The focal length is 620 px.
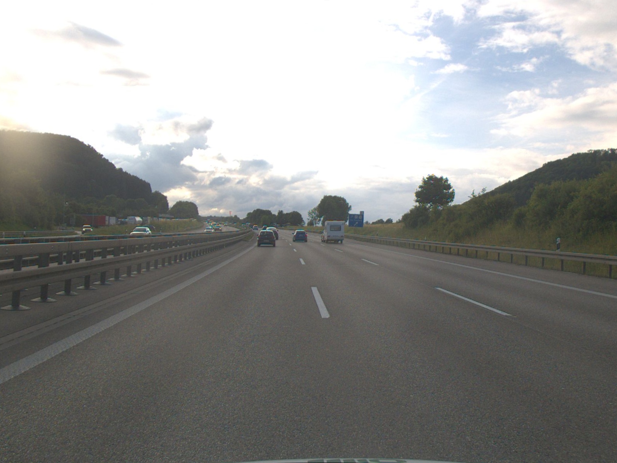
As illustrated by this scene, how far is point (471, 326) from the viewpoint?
32.9ft

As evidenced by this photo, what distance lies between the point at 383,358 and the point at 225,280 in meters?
11.7

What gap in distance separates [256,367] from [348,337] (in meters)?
2.34

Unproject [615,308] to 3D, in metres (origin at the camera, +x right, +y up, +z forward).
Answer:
(6.16, -1.48, 12.34)

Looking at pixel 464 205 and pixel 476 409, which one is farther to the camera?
pixel 464 205

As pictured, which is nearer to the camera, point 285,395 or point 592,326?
point 285,395

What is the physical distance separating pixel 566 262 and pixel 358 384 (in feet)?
81.1

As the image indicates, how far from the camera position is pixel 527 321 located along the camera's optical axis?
34.5 ft

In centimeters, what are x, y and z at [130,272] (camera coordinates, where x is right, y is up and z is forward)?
(-549, -122, 1943)

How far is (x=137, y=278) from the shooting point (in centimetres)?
1864

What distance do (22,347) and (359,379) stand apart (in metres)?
4.51

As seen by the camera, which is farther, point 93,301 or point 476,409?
point 93,301

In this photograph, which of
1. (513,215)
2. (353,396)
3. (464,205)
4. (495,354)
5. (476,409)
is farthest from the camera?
(464,205)

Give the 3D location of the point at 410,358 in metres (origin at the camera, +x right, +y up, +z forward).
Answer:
(1.24, -1.46, 7.51)

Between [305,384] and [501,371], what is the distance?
2.23 metres

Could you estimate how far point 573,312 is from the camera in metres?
11.8

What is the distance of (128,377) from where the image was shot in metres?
6.54

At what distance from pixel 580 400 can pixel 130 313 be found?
8006 millimetres

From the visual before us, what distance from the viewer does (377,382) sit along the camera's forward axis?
20.5 ft

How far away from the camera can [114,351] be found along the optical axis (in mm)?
7848

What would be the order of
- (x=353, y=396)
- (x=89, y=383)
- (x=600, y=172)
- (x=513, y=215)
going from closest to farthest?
(x=353, y=396) < (x=89, y=383) < (x=600, y=172) < (x=513, y=215)

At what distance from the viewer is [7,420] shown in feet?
16.5

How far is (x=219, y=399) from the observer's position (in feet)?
18.7
